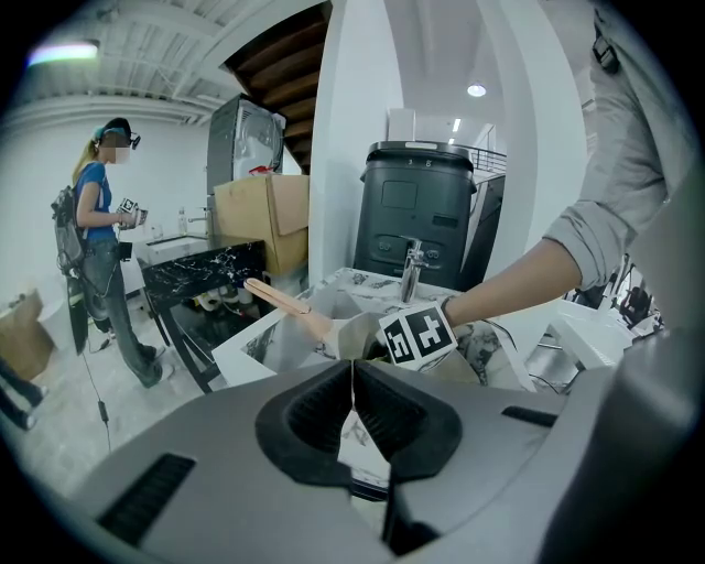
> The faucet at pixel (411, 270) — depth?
~43.0cm.
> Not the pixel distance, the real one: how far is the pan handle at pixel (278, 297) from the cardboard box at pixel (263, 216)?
~55.9cm.
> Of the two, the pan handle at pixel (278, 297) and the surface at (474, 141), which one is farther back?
The surface at (474, 141).
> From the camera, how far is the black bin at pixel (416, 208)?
~72.9cm.
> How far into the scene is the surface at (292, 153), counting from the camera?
~223.8cm.
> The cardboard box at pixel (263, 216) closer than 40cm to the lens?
No.
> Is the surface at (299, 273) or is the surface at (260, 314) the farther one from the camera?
The surface at (299, 273).
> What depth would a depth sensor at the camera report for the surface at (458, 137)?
~374.3cm.
